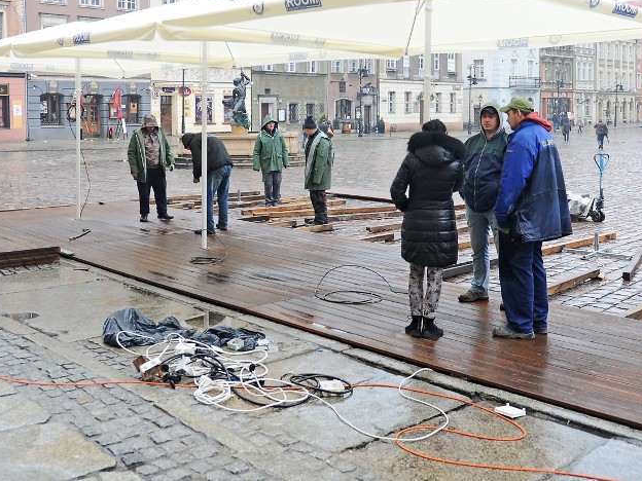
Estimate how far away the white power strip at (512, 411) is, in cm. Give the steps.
Endpoints: (496, 406), (524, 416)
Real size ≈ 17.7 cm
Apparent size = √((524 - 496)² + (416 - 406)²) = 30 px
Focal length ≈ 840 px
Depth = focal length · real size / apparent size = 840 · 17.7 / 30 = 495.6 cm
